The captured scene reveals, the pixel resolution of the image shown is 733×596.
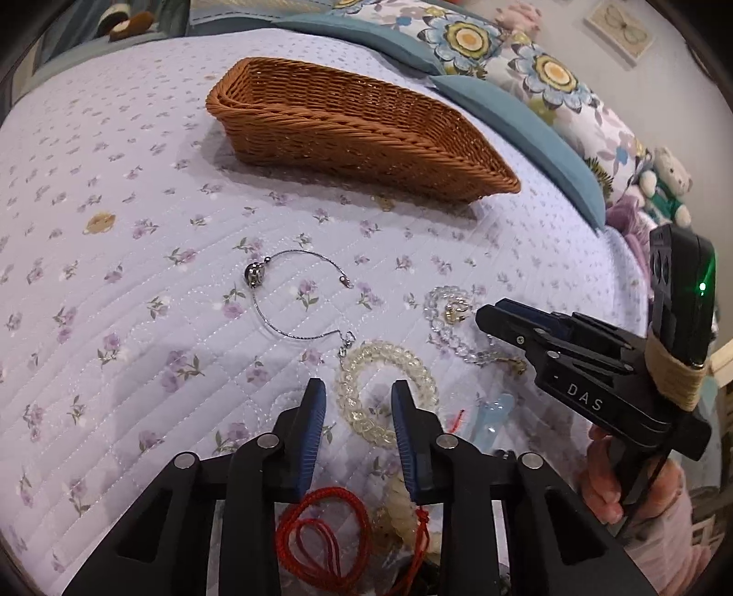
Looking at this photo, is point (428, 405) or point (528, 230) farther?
point (528, 230)

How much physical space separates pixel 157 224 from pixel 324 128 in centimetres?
11.6

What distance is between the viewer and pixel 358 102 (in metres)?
0.271

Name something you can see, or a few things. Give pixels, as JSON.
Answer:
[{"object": "pale yellow bead bracelet", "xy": [385, 394]}]

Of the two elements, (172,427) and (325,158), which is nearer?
(172,427)

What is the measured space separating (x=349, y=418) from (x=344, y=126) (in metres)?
0.170

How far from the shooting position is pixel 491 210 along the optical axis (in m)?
0.302

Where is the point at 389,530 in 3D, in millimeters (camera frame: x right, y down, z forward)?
(12, 95, 97)

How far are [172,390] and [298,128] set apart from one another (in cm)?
16.0

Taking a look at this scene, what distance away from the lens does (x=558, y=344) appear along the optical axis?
0.125 metres

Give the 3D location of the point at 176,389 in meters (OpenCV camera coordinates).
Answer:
(-0.076, 0.031, 0.096)

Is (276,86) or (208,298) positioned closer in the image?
(208,298)

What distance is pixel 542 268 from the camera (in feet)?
0.920

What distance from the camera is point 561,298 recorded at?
26.5 cm

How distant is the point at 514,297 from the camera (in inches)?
8.84

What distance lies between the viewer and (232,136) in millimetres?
157

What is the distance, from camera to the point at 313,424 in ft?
0.293

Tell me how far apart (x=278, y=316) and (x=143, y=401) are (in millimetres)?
76
